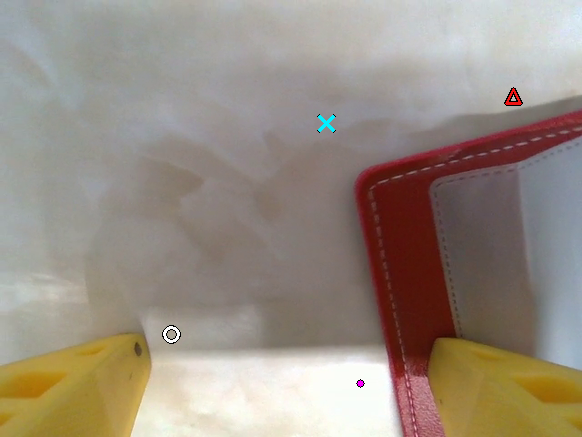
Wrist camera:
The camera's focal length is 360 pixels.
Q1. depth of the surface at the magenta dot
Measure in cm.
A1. 9.9 cm

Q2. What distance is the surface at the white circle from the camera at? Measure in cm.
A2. 9.2 cm

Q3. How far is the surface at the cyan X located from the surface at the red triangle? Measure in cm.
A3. 4.0 cm

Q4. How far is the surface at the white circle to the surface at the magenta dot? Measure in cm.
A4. 5.3 cm

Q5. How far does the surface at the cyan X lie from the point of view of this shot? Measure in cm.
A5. 7.6 cm

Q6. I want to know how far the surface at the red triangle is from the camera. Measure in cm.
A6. 7.5 cm

